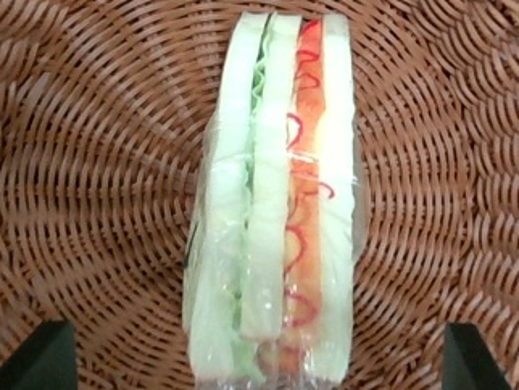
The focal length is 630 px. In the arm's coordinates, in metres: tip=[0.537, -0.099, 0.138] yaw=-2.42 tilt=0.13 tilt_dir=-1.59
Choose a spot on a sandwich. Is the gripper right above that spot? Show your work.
Sandwich: pixel (279, 215)
Spot straight below the gripper: (263, 309)
Offset right in the picture: about 0.006 m
Offset up in the picture: about 0.022 m
Picture right, in the arm's axes = (cos(yaw), sin(yaw)) = (cos(-2.42), sin(-2.42)) = (-0.751, -0.661)
Picture up, in the arm's axes = (-sin(yaw), cos(yaw)) = (0.661, -0.751)
Move = offset right * picture right + offset up * picture up = 0.006 * (-0.751, -0.661) + 0.022 * (0.661, -0.751) = (0.010, -0.020) m
New position = tip + move = (0.537, -0.099) + (0.010, -0.020) = (0.547, -0.119) m
Length of the move = sqrt(0.010^2 + (-0.020)^2) = 0.022 m
Lined up (within 0.02 m)? 0.022 >= 0.02, so no
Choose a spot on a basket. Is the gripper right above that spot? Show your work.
Basket: pixel (2, 141)
Spot straight below the gripper: (263, 309)
Offset right in the picture: about -0.115 m
Offset up in the picture: about 0.041 m
Picture right, in the arm's axes = (cos(yaw), sin(yaw)) = (cos(-2.42), sin(-2.42)) = (-0.751, -0.661)
Picture up, in the arm's axes = (-sin(yaw), cos(yaw)) = (0.661, -0.751)
Move = offset right * picture right + offset up * picture up = -0.115 * (-0.751, -0.661) + 0.041 * (0.661, -0.751) = (0.113, 0.045) m
New position = tip + move = (0.537, -0.099) + (0.113, 0.045) = (0.650, -0.054) m
Length of the move = sqrt(0.113^2 + 0.045^2) = 0.122 m
Lined up (within 0.02 m)? 0.122 >= 0.02, so no
